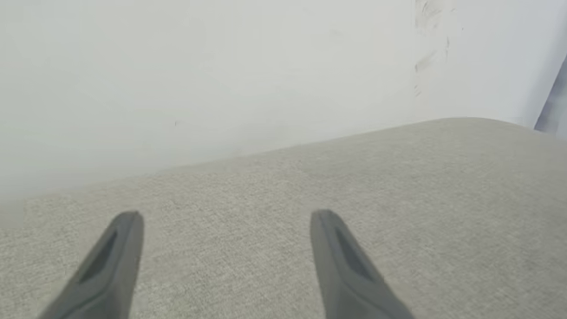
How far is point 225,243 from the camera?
24.2 cm

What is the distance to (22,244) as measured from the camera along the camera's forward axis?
223mm

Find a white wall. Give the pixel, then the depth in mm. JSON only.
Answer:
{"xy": [80, 26], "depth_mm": 417}

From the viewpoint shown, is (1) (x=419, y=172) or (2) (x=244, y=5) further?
(2) (x=244, y=5)

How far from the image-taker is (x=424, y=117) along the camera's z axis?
80.3cm

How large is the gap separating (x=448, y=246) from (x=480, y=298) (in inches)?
1.79

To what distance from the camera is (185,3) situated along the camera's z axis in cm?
47.3

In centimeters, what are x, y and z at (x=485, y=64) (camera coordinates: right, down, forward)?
(37.3, -17.5, 83.6)

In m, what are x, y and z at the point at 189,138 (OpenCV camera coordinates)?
(-0.121, -0.028, 0.540)

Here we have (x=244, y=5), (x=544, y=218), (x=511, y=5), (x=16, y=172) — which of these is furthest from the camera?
(x=511, y=5)

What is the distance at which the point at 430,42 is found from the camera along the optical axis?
72.8cm

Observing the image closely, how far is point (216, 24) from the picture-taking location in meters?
0.504

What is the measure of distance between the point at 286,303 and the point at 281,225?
68 millimetres

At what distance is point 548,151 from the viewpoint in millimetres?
454

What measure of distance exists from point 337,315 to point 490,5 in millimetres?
825

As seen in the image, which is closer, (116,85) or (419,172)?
(419,172)

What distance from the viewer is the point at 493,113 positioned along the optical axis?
92.0cm
